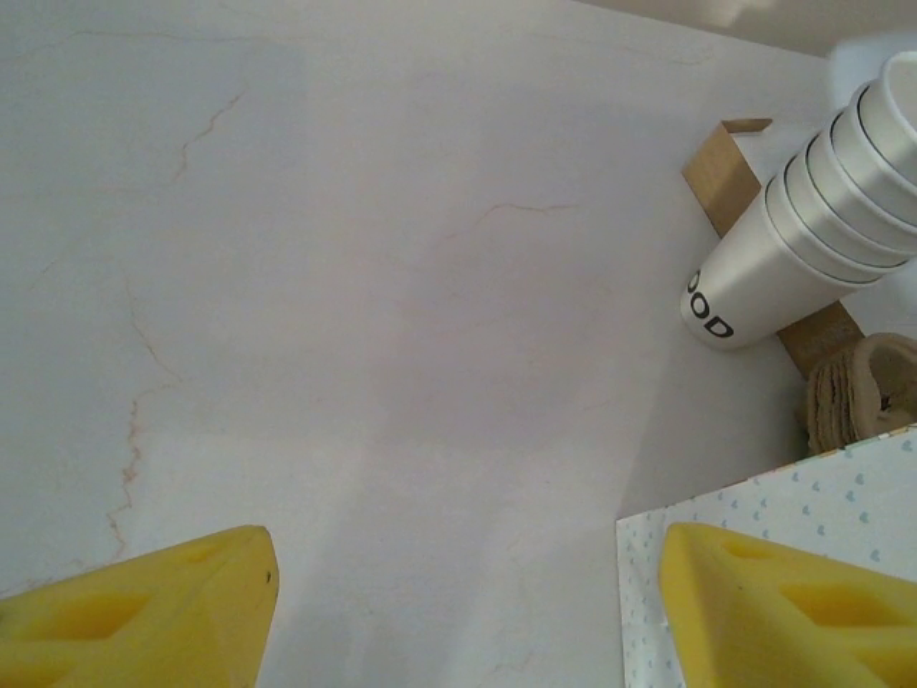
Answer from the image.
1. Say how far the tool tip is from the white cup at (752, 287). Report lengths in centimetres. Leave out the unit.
31.9
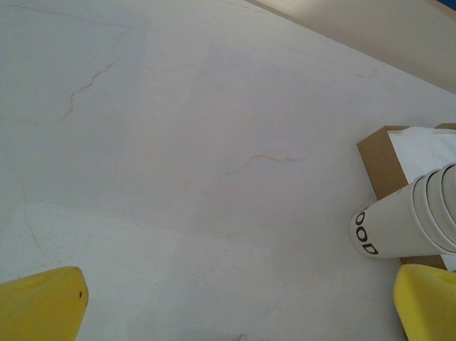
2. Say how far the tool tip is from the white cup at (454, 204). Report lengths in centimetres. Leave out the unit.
26.9
